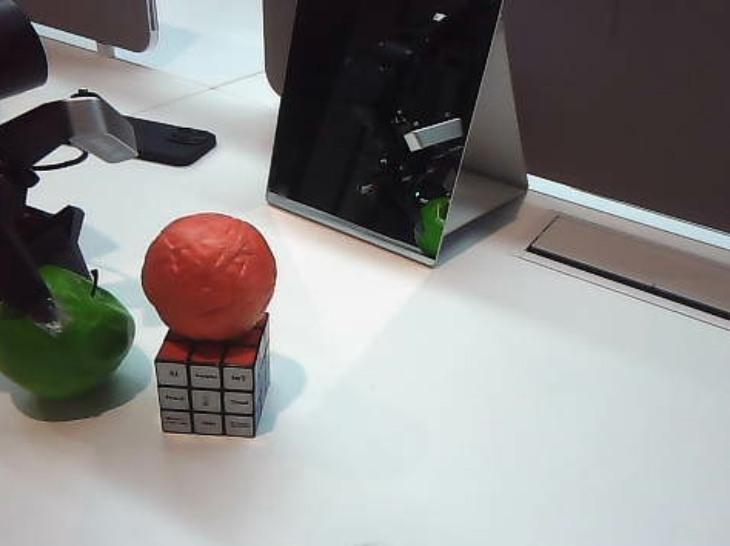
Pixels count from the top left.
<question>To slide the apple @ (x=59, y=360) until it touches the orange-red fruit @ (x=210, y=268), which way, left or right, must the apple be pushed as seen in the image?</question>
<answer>right</answer>
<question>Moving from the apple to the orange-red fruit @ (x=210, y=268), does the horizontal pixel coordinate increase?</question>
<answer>yes</answer>
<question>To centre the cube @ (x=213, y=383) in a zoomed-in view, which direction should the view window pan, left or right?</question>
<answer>left</answer>
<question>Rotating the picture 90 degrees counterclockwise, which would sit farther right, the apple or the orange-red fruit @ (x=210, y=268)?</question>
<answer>the apple</answer>
